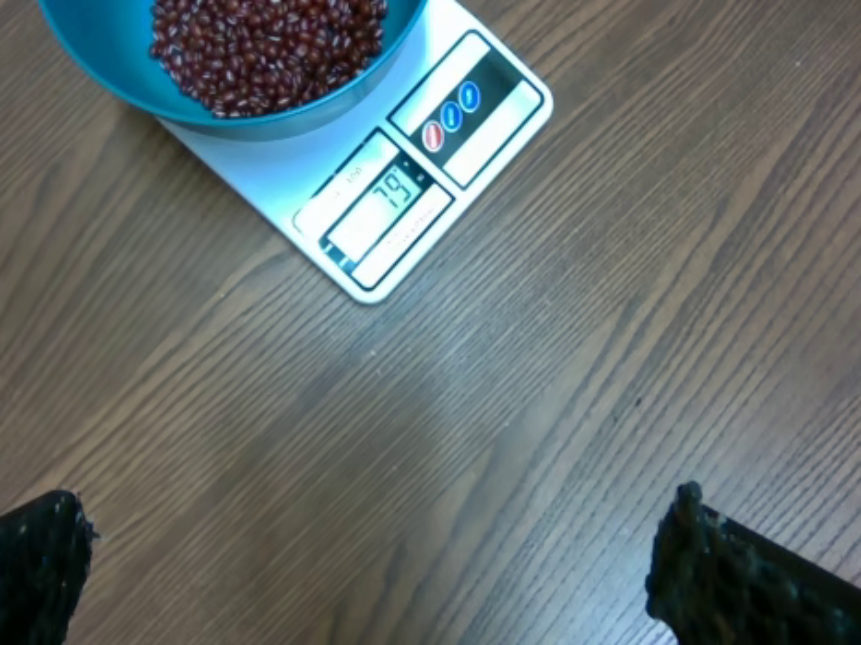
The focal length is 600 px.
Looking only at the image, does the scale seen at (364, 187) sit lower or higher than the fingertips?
Higher.
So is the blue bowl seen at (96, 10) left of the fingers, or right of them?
Left.
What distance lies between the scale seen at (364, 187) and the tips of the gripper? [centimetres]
About 23.8 cm.
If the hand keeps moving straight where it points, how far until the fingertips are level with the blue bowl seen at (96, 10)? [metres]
About 0.226 m.
